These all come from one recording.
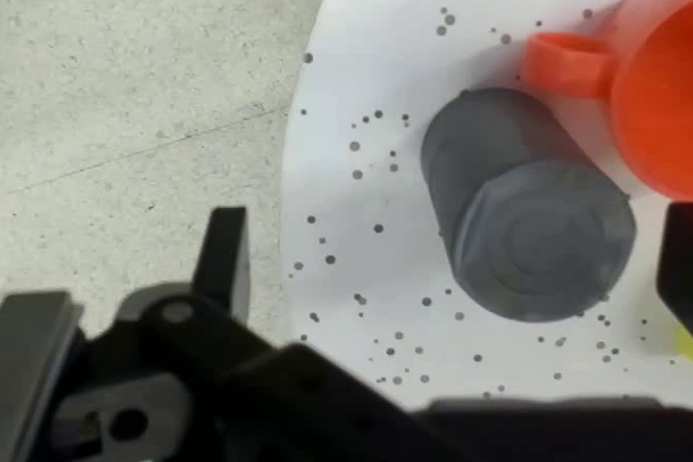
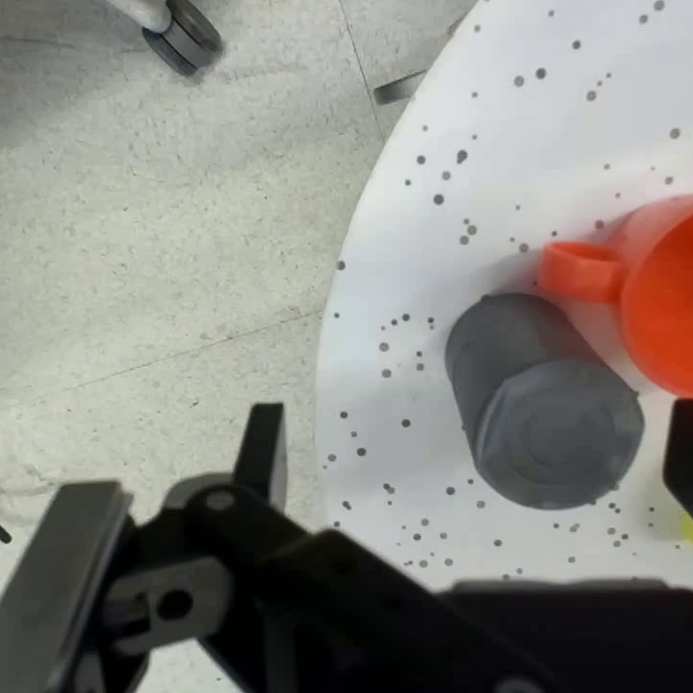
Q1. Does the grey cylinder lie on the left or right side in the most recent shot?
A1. right

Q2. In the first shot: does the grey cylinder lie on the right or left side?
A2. right

